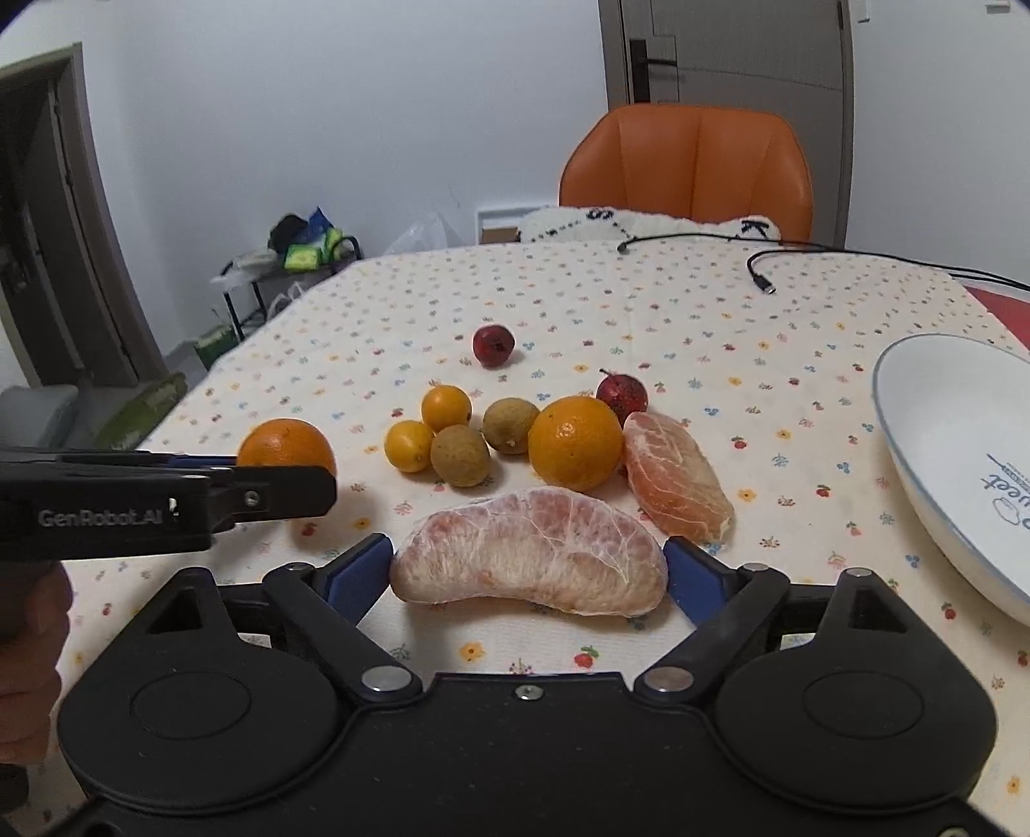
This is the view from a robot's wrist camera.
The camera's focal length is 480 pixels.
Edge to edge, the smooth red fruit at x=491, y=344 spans 2.5 cm.
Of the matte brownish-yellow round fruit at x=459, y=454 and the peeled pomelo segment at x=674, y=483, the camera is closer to the peeled pomelo segment.
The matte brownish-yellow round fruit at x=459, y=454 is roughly 2.5 cm across.
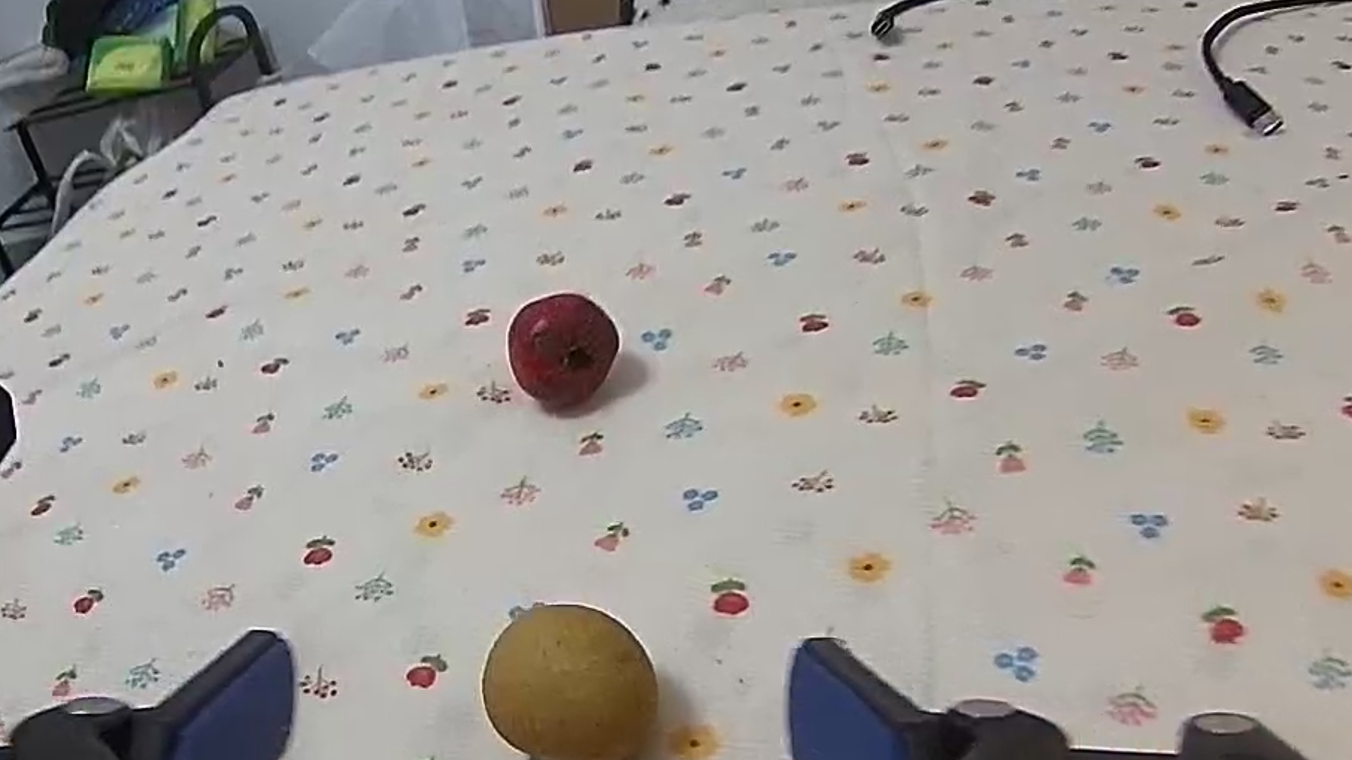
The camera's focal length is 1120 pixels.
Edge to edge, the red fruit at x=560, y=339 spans 2.4 cm.
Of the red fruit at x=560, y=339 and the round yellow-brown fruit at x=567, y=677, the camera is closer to the round yellow-brown fruit.
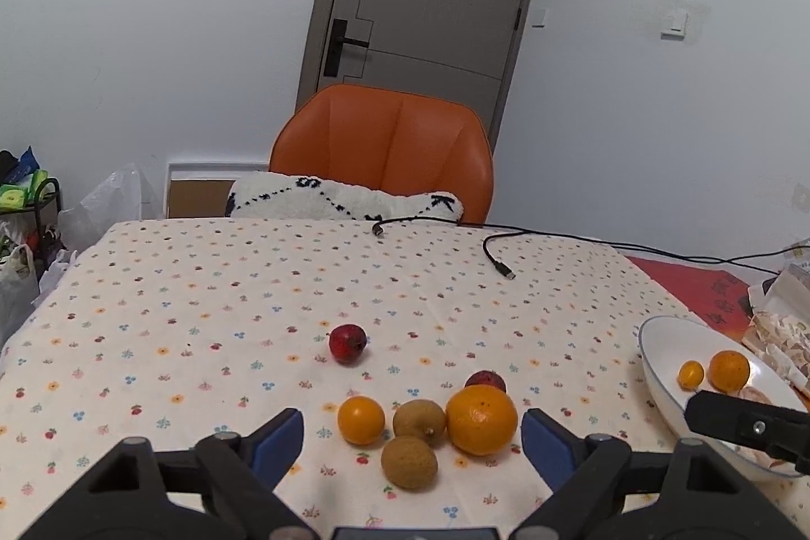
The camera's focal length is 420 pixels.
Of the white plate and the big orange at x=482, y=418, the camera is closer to the big orange.
